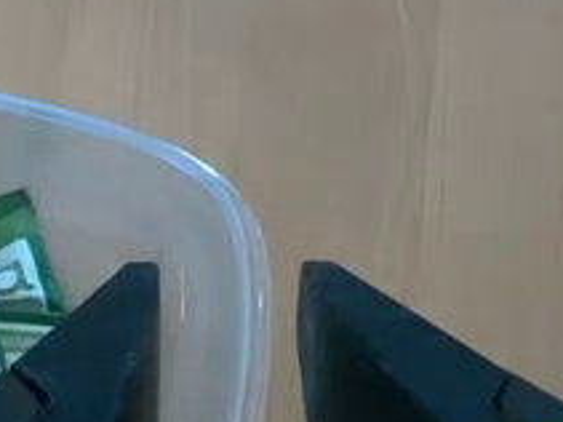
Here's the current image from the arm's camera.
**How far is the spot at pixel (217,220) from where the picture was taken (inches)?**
about 8.3 in

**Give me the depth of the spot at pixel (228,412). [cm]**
about 20.5 cm

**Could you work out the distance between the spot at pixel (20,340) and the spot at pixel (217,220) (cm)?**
about 5.6 cm

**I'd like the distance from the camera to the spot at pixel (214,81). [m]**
about 0.217 m

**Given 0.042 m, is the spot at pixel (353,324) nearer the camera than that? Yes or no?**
no

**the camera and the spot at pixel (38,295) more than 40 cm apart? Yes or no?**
no

